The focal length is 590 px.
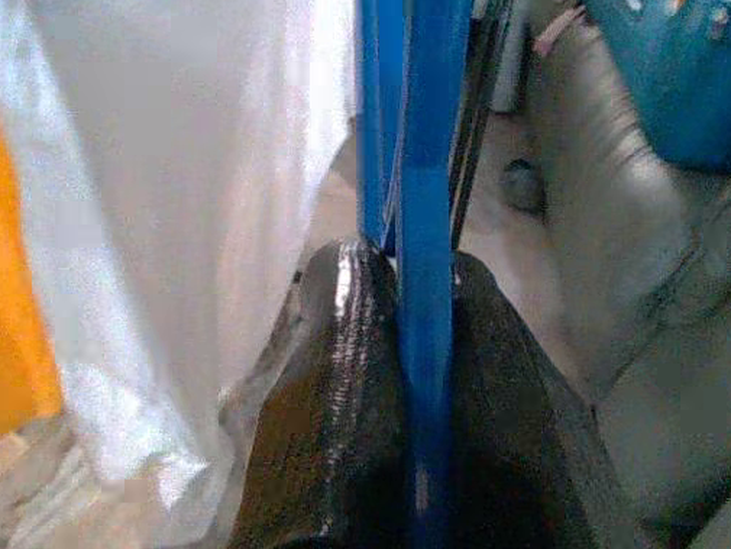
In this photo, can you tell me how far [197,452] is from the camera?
1.379 feet

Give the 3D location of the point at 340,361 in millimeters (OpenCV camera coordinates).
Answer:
(-3, 10, 64)

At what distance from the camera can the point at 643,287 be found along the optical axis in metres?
0.706

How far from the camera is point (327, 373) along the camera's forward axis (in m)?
0.063

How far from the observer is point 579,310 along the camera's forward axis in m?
0.921

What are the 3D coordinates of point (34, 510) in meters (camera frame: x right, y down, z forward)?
(-0.423, 0.301, 0.743)

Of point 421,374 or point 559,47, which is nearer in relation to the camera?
point 421,374

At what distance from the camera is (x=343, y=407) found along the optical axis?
6.1 centimetres

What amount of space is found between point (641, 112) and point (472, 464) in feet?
2.677

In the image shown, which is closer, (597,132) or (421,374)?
(421,374)

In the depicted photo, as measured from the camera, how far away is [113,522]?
2.436 feet

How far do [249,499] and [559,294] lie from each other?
1.130 metres

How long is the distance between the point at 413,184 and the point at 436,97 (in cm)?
1.0

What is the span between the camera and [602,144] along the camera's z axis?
2.825ft

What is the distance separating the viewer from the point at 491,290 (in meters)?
0.076

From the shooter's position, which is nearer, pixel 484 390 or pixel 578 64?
pixel 484 390

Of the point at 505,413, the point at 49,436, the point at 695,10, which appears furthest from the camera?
the point at 49,436

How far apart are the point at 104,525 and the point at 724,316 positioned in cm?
76.7

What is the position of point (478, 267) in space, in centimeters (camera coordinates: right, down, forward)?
(1.6, -0.1, 8.2)

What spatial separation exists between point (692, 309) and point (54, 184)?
25.15 inches

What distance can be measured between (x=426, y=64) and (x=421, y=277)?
0.024 m

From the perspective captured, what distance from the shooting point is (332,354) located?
6.5cm

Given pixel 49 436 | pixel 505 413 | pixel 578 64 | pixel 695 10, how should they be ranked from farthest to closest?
pixel 578 64, pixel 49 436, pixel 695 10, pixel 505 413
